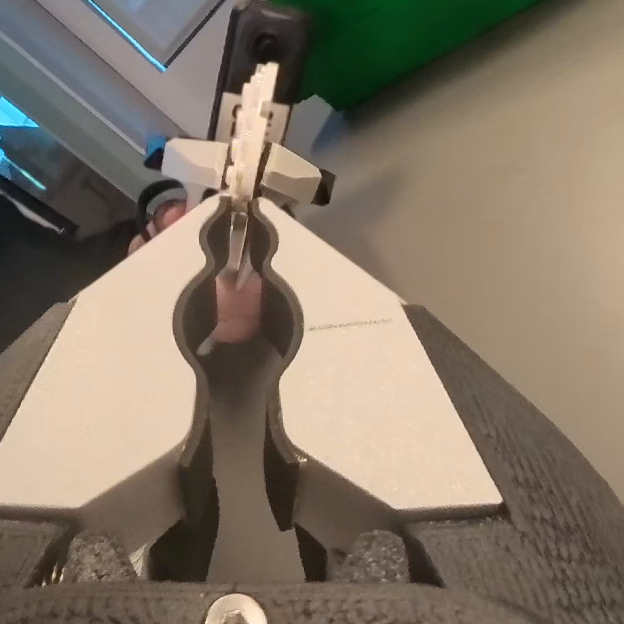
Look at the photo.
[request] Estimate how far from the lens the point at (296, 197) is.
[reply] 19.3 centimetres
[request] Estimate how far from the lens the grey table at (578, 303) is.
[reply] 17.6 centimetres
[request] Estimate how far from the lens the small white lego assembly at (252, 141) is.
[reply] 14.3 centimetres
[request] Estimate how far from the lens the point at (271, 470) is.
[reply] 7.9 centimetres
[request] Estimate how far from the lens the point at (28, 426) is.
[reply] 7.2 centimetres
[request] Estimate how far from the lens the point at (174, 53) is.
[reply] 290.0 centimetres
